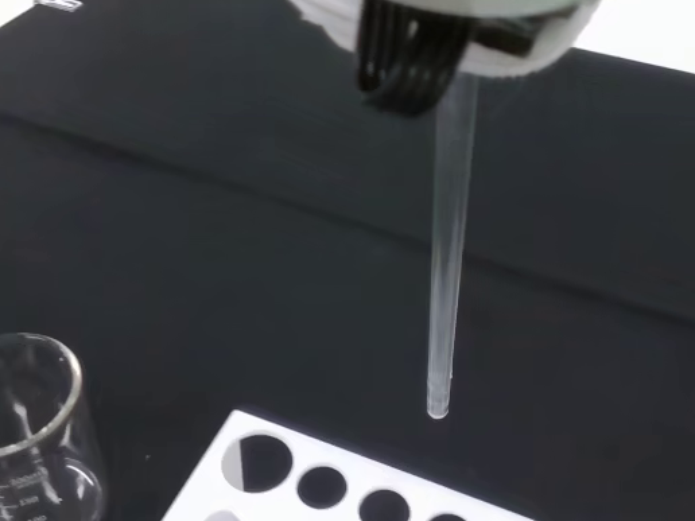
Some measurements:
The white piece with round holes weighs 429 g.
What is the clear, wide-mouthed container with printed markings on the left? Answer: A glass beaker
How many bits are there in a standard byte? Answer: Eight bits
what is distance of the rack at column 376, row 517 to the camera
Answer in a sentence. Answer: The estimated depth of the rack at column 376, row 517 from the camera is 37.6 centimetres.
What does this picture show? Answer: A gripper holds a thin clear tube over a dark surface, with a white rack with round holes and a glass beaker nearby.
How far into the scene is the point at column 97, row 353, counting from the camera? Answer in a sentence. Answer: The distance between the lens and the point at column 97, row 353 is 52.2 centimetres.
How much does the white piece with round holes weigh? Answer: It weighs 429 g.
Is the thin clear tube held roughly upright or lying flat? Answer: It is held roughly upright.
